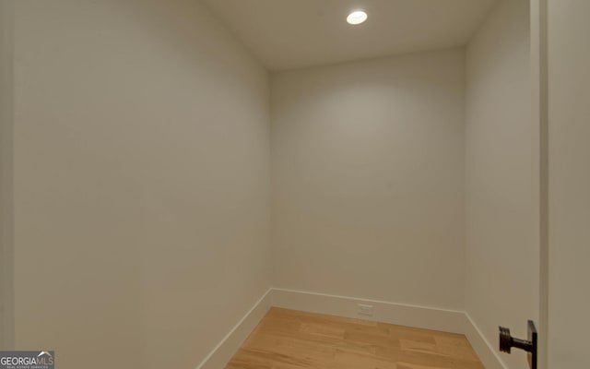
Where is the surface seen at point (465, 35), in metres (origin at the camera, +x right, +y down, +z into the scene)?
(1.44, -1.26, 2.08)

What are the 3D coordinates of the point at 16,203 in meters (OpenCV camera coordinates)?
(-0.89, 0.06, 0.78)

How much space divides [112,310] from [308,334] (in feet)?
5.55

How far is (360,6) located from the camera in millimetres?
1740

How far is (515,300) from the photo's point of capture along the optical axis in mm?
1504

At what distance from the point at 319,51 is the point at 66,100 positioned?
2011 millimetres

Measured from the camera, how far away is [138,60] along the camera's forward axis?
3.97ft

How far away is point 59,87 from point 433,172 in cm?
262

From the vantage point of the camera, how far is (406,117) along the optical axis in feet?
7.84

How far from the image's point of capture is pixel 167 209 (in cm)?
139

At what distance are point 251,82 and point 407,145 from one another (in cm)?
164

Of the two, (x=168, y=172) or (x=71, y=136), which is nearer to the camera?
(x=71, y=136)

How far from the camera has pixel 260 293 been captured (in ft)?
8.32

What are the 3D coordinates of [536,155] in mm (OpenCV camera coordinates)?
(622, -75, 633)

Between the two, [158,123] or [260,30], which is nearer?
[158,123]

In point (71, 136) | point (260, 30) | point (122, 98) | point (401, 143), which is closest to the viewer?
point (71, 136)

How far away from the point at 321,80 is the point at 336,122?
1.59ft

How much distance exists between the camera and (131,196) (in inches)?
46.1

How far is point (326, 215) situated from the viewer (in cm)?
263

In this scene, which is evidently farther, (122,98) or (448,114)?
(448,114)

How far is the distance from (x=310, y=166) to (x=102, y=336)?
2074mm

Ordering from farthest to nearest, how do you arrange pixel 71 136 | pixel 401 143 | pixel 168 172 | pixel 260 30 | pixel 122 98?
pixel 401 143
pixel 260 30
pixel 168 172
pixel 122 98
pixel 71 136

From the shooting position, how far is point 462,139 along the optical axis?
7.43 ft
